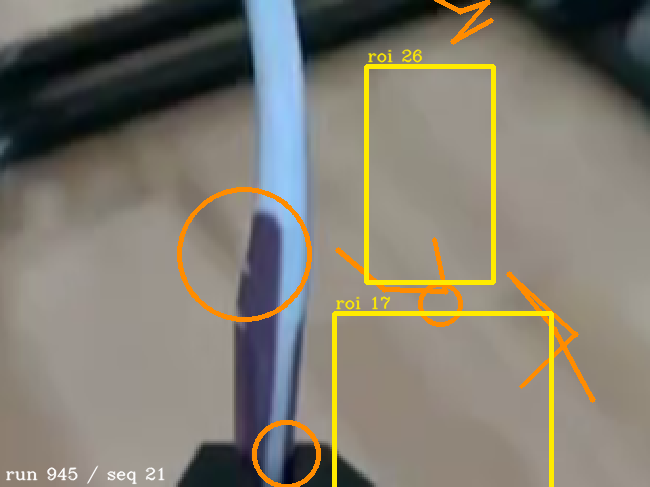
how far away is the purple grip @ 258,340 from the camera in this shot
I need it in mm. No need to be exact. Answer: Approximately 104 millimeters
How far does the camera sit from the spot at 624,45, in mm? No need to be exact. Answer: Approximately 547 millimeters
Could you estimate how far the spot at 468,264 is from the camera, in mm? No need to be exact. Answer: Approximately 445 millimeters
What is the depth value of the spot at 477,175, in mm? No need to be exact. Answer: Approximately 487 millimeters
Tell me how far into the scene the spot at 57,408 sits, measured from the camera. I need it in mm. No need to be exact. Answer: Approximately 376 millimeters
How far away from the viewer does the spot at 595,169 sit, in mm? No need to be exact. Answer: Approximately 492 millimeters
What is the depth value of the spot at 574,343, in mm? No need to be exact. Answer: Approximately 415 millimeters
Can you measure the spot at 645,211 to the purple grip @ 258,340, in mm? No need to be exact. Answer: Approximately 400 millimeters
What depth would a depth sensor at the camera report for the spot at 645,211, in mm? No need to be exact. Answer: Approximately 473 millimeters
